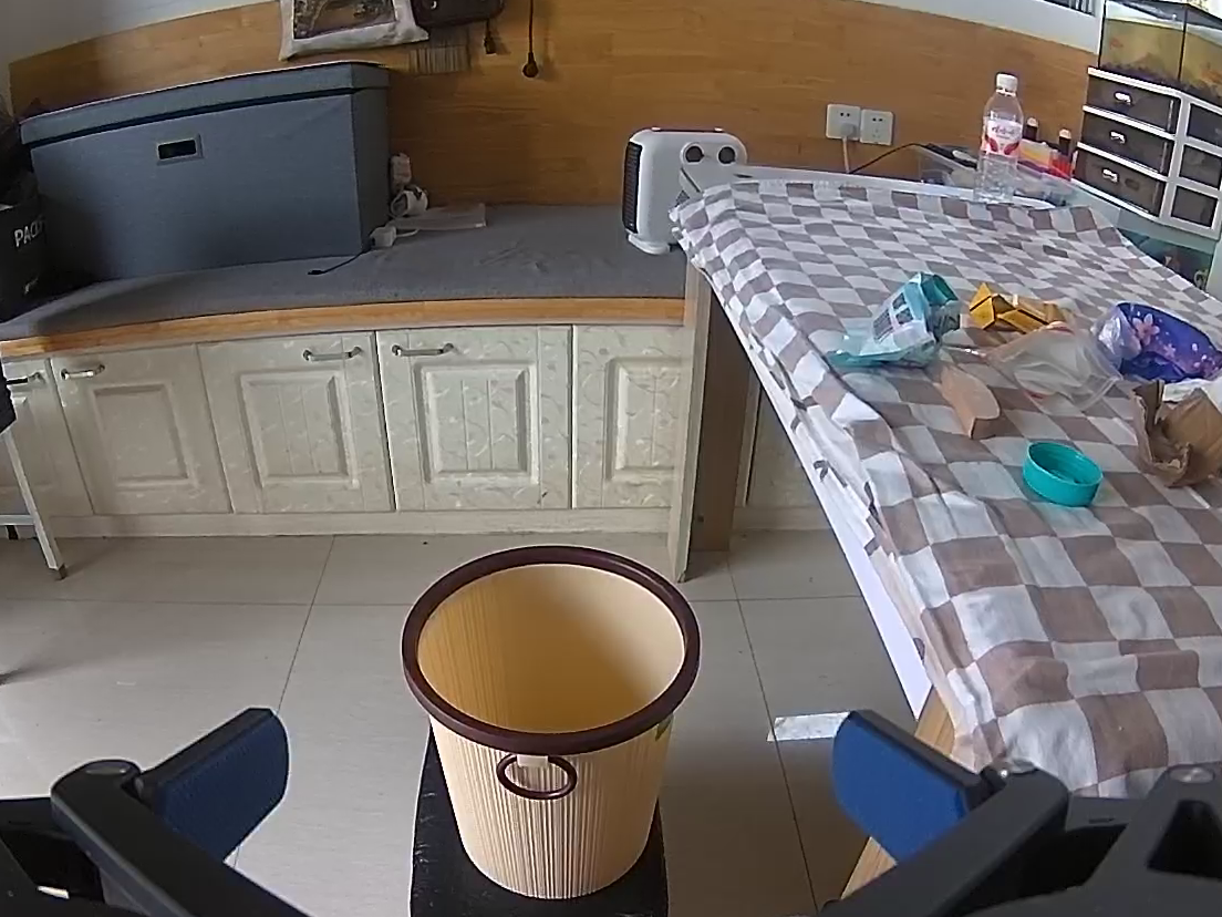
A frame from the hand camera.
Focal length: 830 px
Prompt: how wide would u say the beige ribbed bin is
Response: About 8.7 inches.

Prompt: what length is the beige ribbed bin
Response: About 12.7 inches.

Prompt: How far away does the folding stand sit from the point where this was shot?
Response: About 28.8 inches.

